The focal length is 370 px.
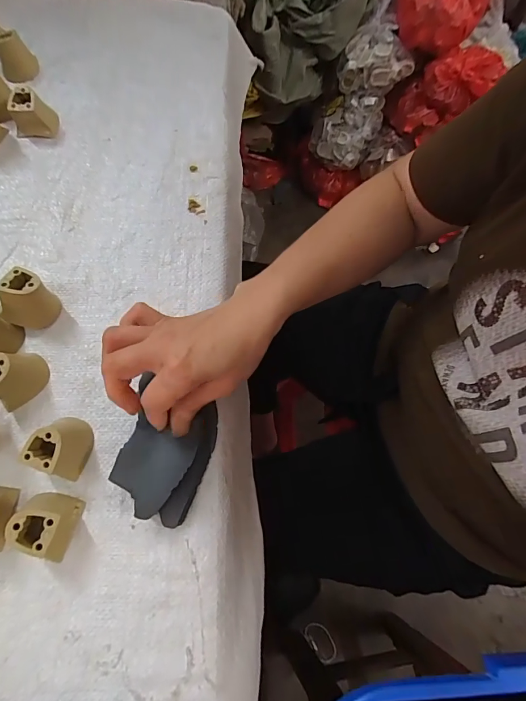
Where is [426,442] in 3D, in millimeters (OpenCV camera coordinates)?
(152, 85, 357)

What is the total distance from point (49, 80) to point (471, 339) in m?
0.540

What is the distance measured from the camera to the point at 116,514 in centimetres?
29.3

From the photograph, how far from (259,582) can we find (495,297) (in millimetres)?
291

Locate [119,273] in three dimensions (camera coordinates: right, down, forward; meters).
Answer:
(-0.142, -0.076, 0.361)

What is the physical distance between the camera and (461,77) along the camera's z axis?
97.3 centimetres

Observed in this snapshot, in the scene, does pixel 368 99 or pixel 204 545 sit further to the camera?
pixel 368 99

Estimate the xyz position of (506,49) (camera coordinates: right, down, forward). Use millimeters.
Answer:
(679, -843, 1047)

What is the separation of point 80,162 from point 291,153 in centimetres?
111.7

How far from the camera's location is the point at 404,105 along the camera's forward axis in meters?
1.071

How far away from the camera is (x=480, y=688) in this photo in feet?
1.174

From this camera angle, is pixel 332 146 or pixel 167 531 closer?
pixel 167 531

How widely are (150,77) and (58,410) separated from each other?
0.419 meters

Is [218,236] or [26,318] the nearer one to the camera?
[26,318]

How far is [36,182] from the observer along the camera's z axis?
0.388m

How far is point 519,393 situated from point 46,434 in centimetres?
33.2

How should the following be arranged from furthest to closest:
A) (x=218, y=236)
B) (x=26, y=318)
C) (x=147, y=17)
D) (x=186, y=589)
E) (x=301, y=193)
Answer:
(x=301, y=193) → (x=147, y=17) → (x=218, y=236) → (x=26, y=318) → (x=186, y=589)

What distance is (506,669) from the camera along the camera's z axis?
37.0 centimetres

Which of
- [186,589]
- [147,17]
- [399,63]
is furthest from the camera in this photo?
[399,63]

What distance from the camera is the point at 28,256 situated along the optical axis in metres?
0.359

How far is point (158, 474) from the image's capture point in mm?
281

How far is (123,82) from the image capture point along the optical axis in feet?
1.431
